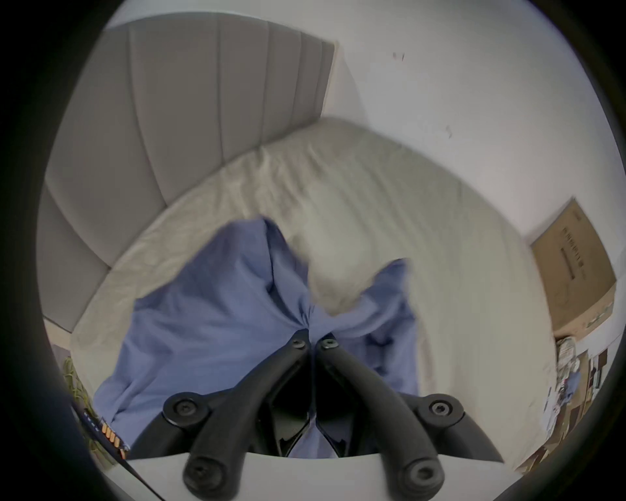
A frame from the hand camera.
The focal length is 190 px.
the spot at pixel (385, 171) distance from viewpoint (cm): 47.8
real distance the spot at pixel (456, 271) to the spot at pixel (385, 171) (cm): 33.3
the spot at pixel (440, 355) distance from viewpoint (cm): 21.0
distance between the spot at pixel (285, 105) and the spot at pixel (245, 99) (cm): 17.5
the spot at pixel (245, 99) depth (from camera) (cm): 29.7
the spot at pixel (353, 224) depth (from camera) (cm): 31.8
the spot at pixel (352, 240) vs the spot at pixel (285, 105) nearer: spot at pixel (352, 240)
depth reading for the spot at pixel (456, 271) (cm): 31.4
